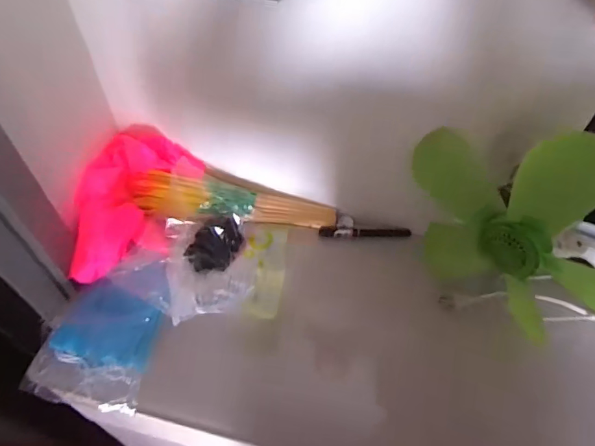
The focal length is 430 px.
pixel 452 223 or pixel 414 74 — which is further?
pixel 452 223

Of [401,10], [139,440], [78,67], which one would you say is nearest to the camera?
[401,10]

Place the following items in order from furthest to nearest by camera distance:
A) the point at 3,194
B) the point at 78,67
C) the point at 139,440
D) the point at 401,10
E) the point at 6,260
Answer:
1. the point at 139,440
2. the point at 6,260
3. the point at 78,67
4. the point at 3,194
5. the point at 401,10

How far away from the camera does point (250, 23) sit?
1.531ft

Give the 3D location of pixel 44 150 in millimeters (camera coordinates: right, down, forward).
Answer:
(-302, -86, 514)

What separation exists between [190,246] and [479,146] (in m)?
0.401

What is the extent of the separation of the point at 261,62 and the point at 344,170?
19.1 centimetres

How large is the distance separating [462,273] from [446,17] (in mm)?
359

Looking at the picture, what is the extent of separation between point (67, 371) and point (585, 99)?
25.29 inches

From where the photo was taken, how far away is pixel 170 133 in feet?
2.096

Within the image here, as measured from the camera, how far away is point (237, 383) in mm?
662

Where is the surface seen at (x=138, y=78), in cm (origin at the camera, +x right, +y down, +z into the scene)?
(-20.9, -19.1, 56.6)

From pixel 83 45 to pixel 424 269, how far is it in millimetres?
564

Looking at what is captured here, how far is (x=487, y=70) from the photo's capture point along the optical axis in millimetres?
439

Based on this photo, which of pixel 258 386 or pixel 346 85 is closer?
pixel 346 85

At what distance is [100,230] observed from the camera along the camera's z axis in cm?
56.6

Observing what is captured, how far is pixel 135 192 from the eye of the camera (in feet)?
2.021

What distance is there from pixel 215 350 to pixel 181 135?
0.326 meters

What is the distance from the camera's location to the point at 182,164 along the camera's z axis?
63.6cm

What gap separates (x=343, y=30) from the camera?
1.522 feet

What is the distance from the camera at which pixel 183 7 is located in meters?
0.467

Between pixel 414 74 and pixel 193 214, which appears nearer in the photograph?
pixel 414 74

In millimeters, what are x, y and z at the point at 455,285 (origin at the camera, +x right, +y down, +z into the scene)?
(237, 94, 646)
